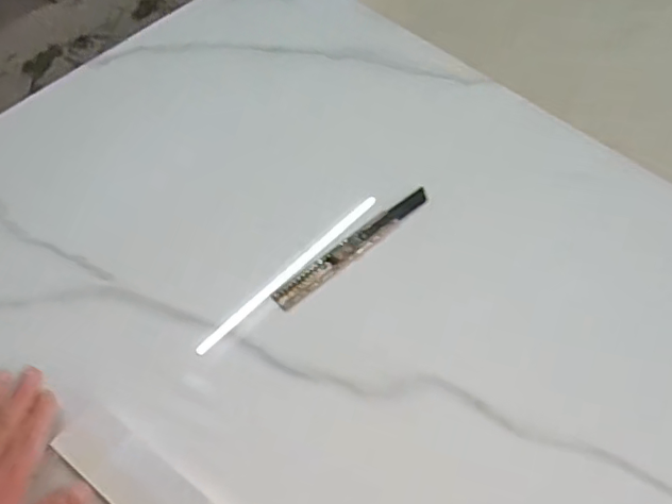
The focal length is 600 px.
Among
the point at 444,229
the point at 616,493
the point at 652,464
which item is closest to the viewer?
the point at 616,493

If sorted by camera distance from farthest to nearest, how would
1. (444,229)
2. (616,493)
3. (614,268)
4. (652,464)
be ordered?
(444,229) → (614,268) → (652,464) → (616,493)

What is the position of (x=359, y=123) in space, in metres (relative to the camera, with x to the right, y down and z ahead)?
(0.026, -0.140, 0.660)

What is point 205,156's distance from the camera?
64.1cm

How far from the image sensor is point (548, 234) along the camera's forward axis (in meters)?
0.621

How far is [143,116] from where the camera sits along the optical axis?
646 millimetres

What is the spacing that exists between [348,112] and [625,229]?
0.310m

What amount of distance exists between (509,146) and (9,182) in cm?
51.5

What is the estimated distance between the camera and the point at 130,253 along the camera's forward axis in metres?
0.595

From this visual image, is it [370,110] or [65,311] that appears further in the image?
[370,110]

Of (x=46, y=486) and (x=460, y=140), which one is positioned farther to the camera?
(x=460, y=140)

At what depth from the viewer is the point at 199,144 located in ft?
2.112

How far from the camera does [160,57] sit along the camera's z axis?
670 millimetres

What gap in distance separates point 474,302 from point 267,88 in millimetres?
324

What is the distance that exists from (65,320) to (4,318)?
0.053 m

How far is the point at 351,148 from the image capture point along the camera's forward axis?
0.658 metres

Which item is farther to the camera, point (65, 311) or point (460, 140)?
point (460, 140)

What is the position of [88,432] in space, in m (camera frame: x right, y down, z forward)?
(-0.193, 0.141, 0.474)

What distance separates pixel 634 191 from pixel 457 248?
7.12 inches

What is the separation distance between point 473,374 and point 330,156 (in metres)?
0.277

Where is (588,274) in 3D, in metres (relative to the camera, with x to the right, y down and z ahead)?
(0.252, 0.023, 0.597)

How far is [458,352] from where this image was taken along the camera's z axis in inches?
24.84

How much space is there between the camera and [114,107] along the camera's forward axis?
64.6 centimetres
